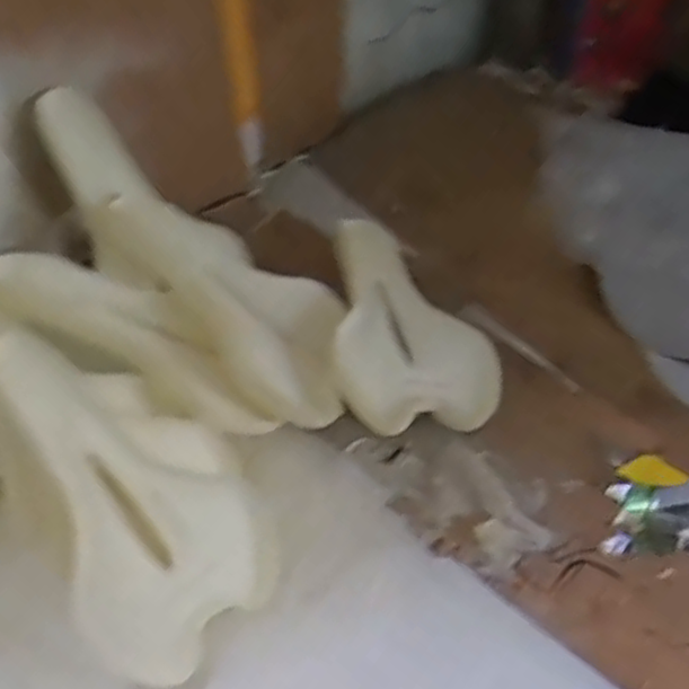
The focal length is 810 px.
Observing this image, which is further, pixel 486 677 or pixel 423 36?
pixel 423 36

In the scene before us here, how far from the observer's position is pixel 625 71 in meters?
1.099

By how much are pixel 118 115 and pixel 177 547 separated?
42.2cm

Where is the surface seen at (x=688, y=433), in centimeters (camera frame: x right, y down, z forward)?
(31.9, 8.3, 75.1)

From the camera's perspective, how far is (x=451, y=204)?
36.49 inches

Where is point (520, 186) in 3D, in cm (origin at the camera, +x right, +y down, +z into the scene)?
(19.1, -17.1, 88.4)

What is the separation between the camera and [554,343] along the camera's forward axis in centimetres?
79.4

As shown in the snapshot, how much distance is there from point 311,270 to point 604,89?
21.03 inches

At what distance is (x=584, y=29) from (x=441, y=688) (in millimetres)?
834

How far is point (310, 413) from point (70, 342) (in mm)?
205

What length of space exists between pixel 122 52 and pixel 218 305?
0.820 feet

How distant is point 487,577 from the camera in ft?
2.152

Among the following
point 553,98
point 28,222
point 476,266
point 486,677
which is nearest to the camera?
point 486,677

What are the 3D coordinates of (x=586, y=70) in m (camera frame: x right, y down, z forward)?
(0.326, -0.368, 1.098)

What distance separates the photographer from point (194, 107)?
2.693 feet

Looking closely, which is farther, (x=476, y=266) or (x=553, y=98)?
(x=553, y=98)

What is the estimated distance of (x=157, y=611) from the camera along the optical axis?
23.28 inches

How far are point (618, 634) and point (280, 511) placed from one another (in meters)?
0.281

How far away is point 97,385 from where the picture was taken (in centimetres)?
63.3

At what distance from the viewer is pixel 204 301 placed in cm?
71.2

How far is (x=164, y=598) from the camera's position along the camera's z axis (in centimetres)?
59.6

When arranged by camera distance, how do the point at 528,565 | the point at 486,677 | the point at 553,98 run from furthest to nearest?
the point at 553,98 → the point at 528,565 → the point at 486,677

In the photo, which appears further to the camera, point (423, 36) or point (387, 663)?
point (423, 36)
